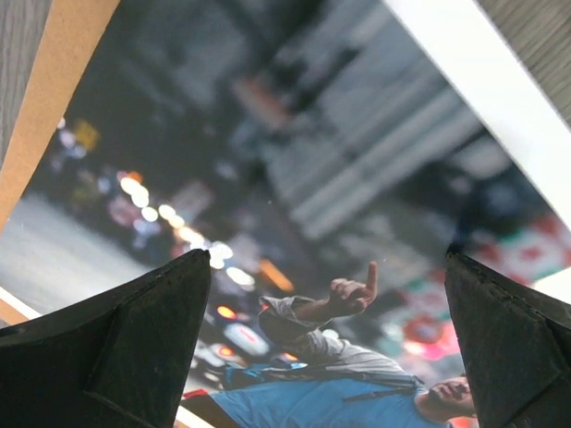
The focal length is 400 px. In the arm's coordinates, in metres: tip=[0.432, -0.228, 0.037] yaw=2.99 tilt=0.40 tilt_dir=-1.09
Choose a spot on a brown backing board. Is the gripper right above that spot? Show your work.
Brown backing board: at (43, 113)
Spot straight below the gripper: (334, 239)
Offset right in the image ≈ -0.118 m
Offset up in the image ≈ 0.044 m
Image right, in the arm's axes = (cos(yaw), sin(yaw)) = (cos(2.99), sin(2.99)) = (-0.989, 0.151)
Image up, in the arm's axes = (-sin(yaw), cos(yaw)) = (-0.151, -0.989)
Move = offset right × image right + offset up × image up = -0.118 × (-0.989, 0.151) + 0.044 × (-0.151, -0.989) = (0.110, -0.061) m
New position = tip + move = (0.432, -0.228) + (0.110, -0.061) = (0.542, -0.289) m
Length of the move = √(0.110² + (-0.061)²) = 0.126 m
Lined up (within 0.02 m)? 0.126 ≥ 0.02, so no
